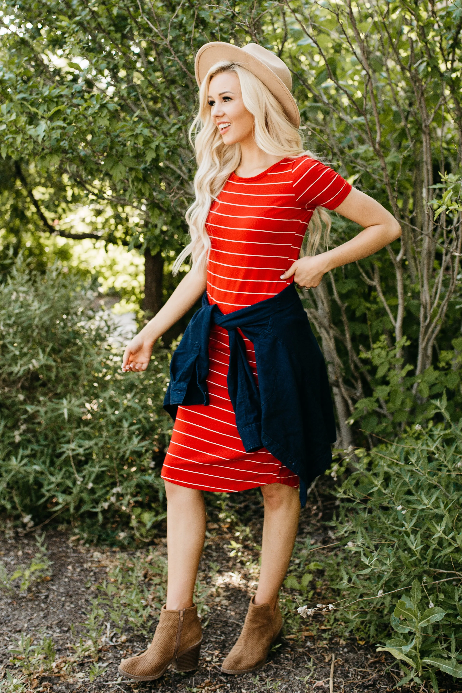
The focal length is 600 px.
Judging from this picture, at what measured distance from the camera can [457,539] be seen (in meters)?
1.72

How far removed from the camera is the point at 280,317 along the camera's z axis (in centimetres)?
180

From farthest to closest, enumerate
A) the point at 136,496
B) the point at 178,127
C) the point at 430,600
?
the point at 136,496, the point at 178,127, the point at 430,600

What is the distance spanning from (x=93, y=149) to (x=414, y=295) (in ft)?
5.53

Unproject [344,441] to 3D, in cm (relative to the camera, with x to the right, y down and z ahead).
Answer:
(57, 47, 302)

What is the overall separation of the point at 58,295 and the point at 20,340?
31 centimetres

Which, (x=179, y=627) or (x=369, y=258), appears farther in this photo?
(x=369, y=258)

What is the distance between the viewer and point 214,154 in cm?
193

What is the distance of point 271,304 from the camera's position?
1794mm

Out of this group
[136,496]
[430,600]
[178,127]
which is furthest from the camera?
[136,496]

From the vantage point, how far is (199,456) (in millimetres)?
1863

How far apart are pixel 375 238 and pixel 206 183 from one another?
563 mm

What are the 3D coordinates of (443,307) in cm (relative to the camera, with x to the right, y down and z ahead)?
(92, -17, 261)

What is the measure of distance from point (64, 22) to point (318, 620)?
2592 mm

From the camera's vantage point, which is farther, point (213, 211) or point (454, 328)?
point (454, 328)

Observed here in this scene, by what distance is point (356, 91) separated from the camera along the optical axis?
9.50ft

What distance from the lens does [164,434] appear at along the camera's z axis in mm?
3033

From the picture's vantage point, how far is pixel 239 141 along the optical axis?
6.10 ft

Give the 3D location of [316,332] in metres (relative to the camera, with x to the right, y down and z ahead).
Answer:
(0.46, -0.08, 3.26)

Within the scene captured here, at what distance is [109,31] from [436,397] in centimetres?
225

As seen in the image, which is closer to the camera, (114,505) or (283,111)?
(283,111)

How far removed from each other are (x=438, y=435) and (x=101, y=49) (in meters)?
2.25

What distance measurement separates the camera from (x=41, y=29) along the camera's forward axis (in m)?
2.95
